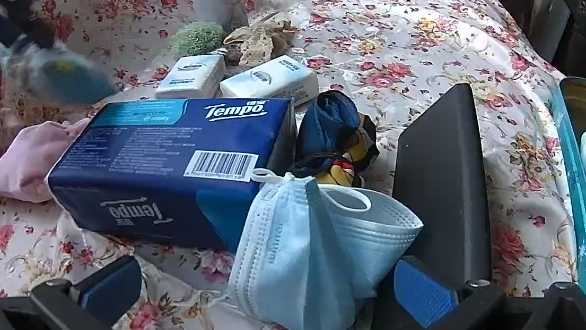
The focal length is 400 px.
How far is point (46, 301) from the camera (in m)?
0.07
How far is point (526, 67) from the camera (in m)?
0.34
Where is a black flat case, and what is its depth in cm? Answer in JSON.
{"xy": [442, 179], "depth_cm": 19.9}
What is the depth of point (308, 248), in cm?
16.7
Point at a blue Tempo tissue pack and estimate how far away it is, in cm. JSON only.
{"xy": [176, 166], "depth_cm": 21.8}
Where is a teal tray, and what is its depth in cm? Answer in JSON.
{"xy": [579, 216], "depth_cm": 21.2}
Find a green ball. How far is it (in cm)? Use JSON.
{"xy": [197, 35], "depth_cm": 40.3}
